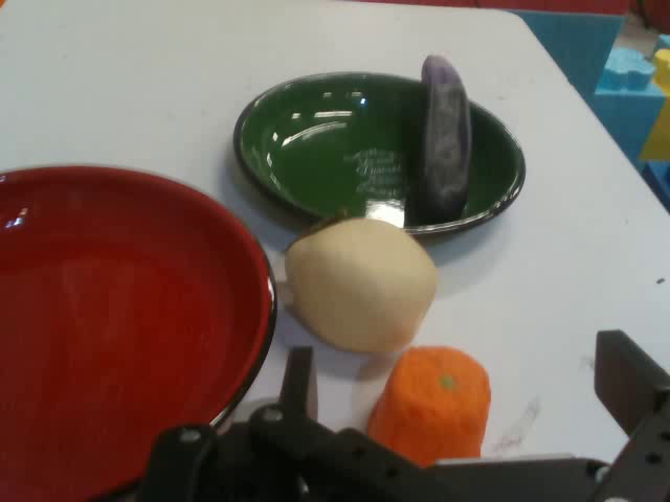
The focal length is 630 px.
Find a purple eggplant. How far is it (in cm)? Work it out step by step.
Location: (446, 136)
Opposite edges: (423, 137), (470, 140)
Size in the image = √((470 − 423)² + (140 − 137)²) = 47 px
Actual size ≈ 3.5 cm
Distance = focal length × actual size ÷ size in the image = 630 × 3.5 ÷ 47 = 46.9 cm
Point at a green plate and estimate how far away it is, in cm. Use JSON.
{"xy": [314, 142], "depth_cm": 52.9}
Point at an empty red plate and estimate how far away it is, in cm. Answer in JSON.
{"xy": [115, 302], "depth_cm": 37.6}
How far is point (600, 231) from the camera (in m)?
0.485
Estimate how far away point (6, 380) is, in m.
0.331
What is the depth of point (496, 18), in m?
0.782
